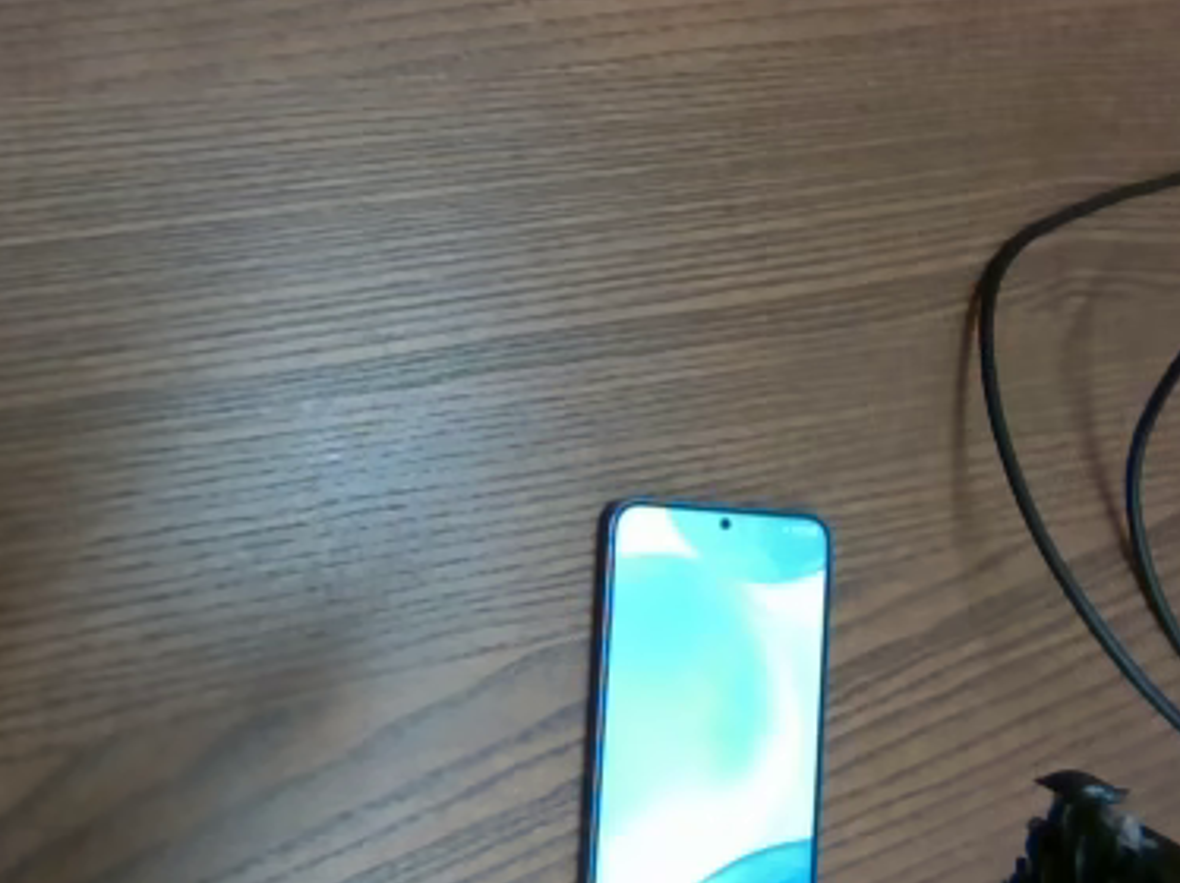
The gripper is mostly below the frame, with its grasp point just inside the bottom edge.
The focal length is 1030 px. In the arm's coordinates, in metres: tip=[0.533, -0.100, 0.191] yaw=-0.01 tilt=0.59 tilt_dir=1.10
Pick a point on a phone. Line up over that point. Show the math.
Phone: at (711, 619)
Where the gripper would land: (259, 659)
Offset right in the picture ~ 0.132 m
Offset up in the picture ~ 0.011 m
Picture right, in the arm's axes = (cos(yaw), sin(yaw)) = (cos(-0.01), sin(-0.01)) = (1.000, -0.010)
Picture up, in the arm's axes = (-sin(yaw), cos(yaw)) = (0.010, 1.000)
Move = offset right * picture right + offset up * picture up = 0.132 * (1.000, -0.010) + 0.011 * (0.010, 1.000) = (0.132, 0.010) m
New position = tip + move = (0.533, -0.100) + (0.132, 0.010) = (0.665, -0.090) m
Distance to move = sqrt(0.132**2 + 0.010**2) = 0.132 m
Lined up before the move (within 0.02 m)? 0.132 >= 0.02, so no
